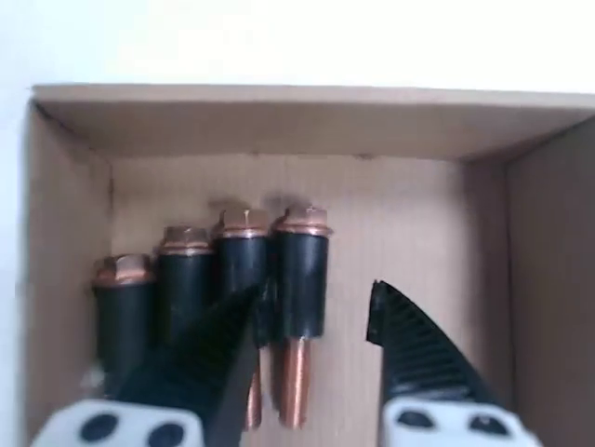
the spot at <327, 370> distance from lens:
144 millimeters
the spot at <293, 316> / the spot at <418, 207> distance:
61 millimeters
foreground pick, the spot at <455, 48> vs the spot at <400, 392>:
the spot at <400, 392>
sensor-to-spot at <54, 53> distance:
141 millimeters
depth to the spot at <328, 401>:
147 millimeters
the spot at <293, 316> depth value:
135 millimeters
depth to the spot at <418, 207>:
154 millimeters
